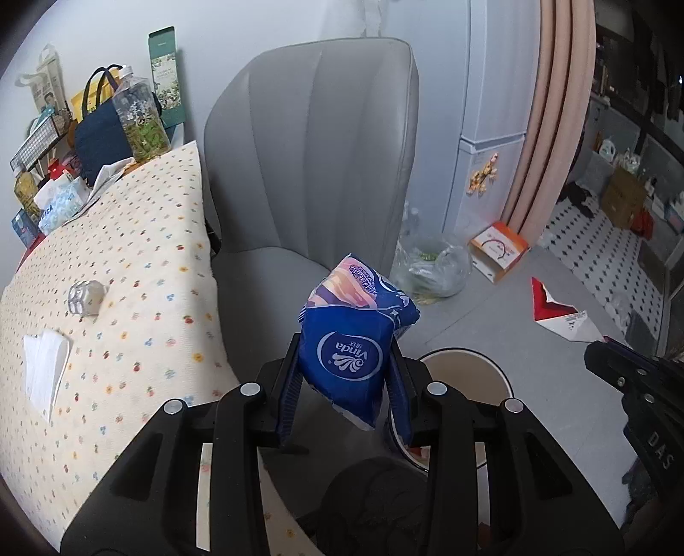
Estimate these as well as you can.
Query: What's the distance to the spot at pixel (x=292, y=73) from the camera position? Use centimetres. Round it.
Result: 39 centimetres
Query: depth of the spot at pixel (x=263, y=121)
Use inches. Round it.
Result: 18 inches
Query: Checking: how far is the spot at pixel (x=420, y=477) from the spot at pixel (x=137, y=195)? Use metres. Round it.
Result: 0.59 metres
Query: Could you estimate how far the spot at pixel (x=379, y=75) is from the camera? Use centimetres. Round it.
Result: 28 centimetres
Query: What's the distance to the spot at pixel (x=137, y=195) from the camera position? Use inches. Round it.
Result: 12 inches
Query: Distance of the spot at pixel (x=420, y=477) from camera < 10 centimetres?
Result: Nope
